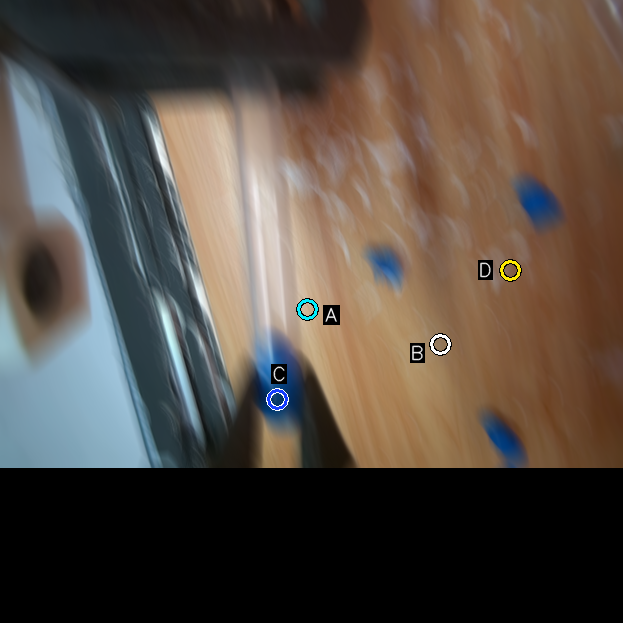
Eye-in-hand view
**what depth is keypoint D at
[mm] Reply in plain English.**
Somewhere near 203 mm.

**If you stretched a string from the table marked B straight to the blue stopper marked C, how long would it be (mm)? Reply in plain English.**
About 178 mm.

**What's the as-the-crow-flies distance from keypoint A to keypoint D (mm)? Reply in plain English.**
They're about 150 mm apart.

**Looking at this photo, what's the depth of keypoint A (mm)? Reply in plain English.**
It's 231 mm away.

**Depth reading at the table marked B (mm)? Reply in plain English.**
218 mm, roughly.

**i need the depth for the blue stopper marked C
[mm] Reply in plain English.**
Somewhere near 80 mm.

